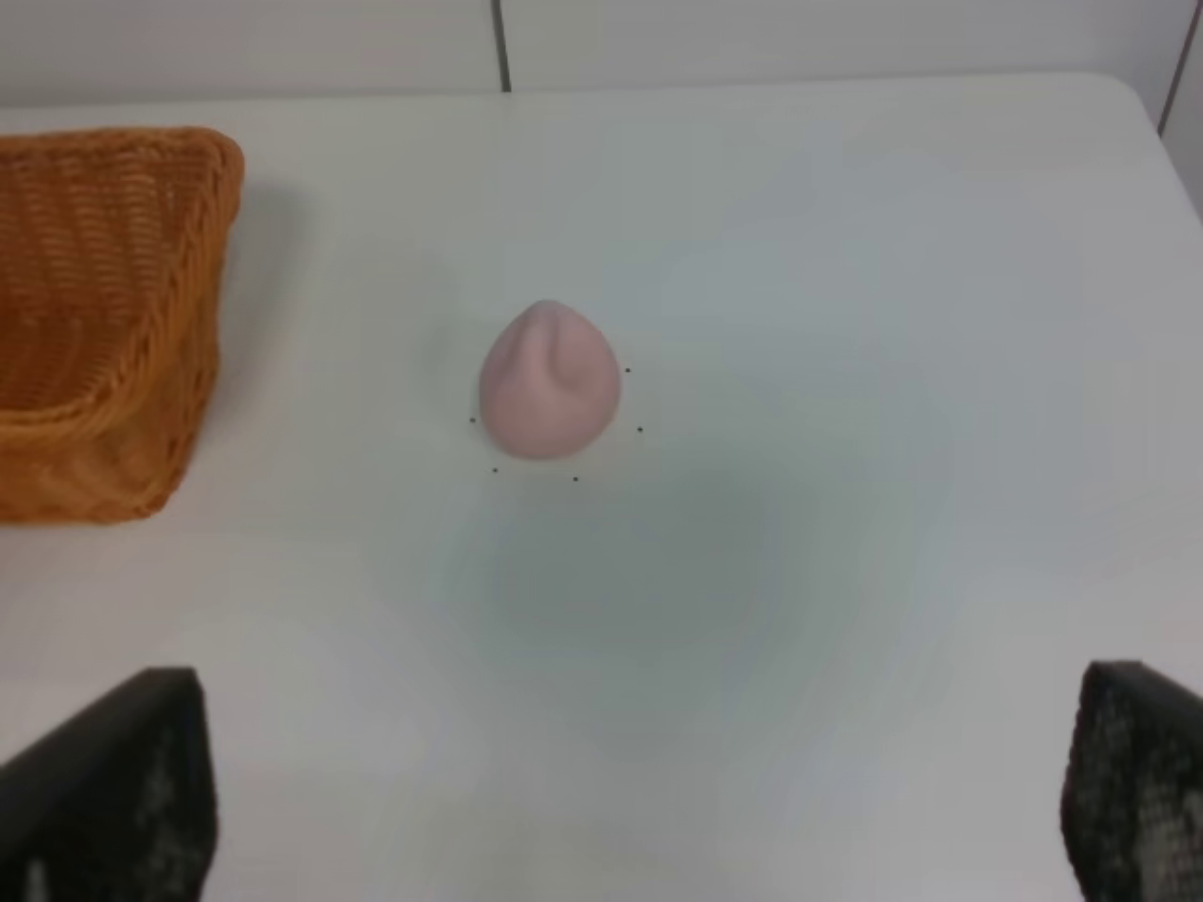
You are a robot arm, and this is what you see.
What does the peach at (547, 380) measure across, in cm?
6.7 cm wide.
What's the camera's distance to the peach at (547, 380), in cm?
I'd estimate 48.8 cm.
